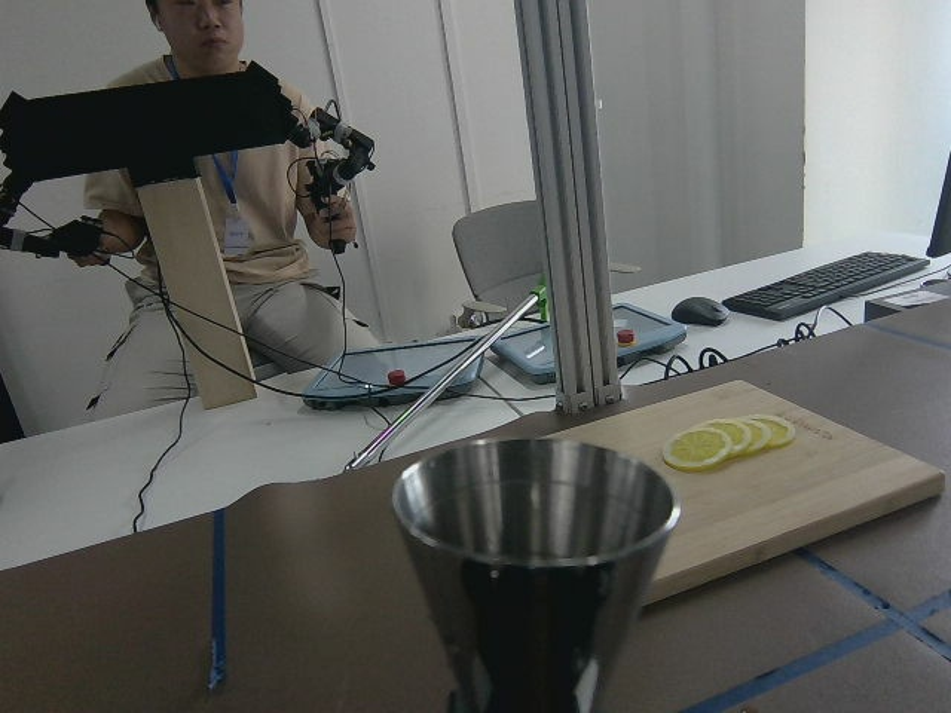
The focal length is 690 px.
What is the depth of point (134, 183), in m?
1.107
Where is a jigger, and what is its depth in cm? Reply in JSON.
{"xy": [523, 587], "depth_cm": 19.7}
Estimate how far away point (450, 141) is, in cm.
260.7
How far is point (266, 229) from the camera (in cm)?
165.9
